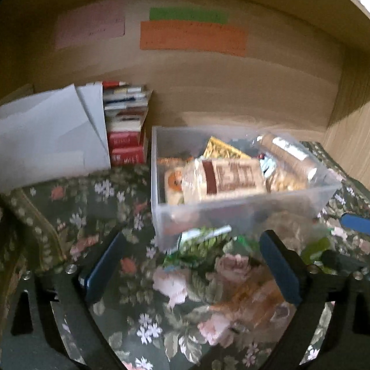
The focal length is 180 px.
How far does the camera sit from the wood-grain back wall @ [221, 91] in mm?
326 millimeters.

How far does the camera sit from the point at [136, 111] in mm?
239 millimeters.

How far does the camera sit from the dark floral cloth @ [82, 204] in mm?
214 millimeters.

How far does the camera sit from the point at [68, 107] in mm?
185 millimeters.

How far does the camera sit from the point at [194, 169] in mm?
152 millimeters.

